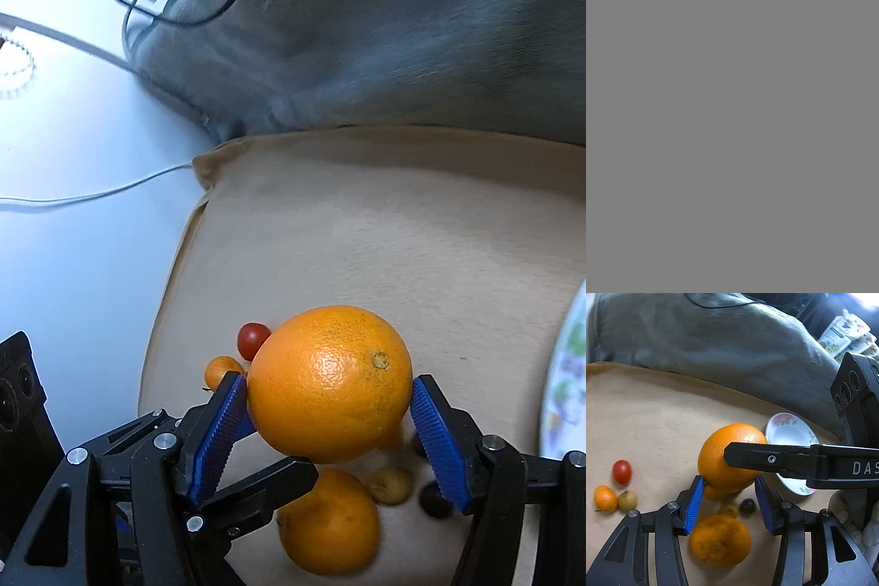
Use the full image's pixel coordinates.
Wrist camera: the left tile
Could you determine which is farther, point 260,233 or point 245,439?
point 260,233

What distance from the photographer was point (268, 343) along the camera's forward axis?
11.9 centimetres

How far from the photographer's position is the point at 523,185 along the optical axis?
144 mm

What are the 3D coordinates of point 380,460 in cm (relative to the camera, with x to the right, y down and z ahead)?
(5.4, 10.7, 17.7)

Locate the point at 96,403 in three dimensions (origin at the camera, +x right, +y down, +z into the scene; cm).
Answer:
(-30.0, 16.2, 38.9)

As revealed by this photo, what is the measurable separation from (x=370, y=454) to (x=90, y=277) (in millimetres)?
373

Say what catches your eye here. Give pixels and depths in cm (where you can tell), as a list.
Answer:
- white tabletop [40,251]
- flowered plate [575,344]: 9.6 cm
- tan blanket [401,241]: 20.2 cm
- thin white cable [68,200]

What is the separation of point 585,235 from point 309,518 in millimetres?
218

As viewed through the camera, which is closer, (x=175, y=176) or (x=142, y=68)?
(x=142, y=68)

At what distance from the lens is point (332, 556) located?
4.94 inches

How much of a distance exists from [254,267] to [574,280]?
266mm

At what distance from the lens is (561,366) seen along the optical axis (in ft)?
0.320

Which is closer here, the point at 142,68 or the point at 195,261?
the point at 142,68

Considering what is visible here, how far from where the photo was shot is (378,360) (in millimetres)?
99

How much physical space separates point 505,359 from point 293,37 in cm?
22.2

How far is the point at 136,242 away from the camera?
1.237ft

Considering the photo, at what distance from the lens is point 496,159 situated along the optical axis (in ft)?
0.512

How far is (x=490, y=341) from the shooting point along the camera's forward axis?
0.486ft
